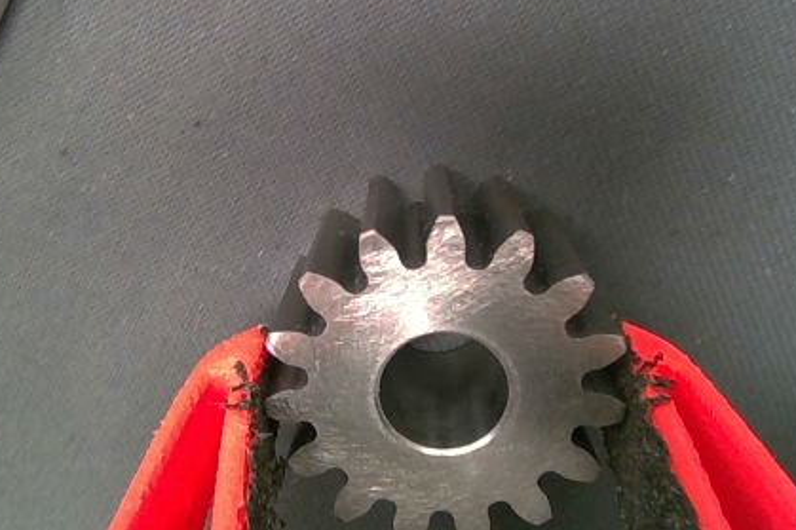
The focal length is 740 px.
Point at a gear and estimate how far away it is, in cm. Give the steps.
Pixel: (445, 396)
Endpoints: (317, 244), (545, 472)
Apparent span = sqrt((545 - 317)**2 + (472 - 244)**2) = 322 px
Actual span ~ 3.8 cm
Distance from the camera = focal length * actual span / apparent span = 740 * 3.8 / 322 = 8.7 cm
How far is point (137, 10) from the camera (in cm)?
10.3
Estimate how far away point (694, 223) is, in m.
0.105
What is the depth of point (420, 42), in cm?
10.2
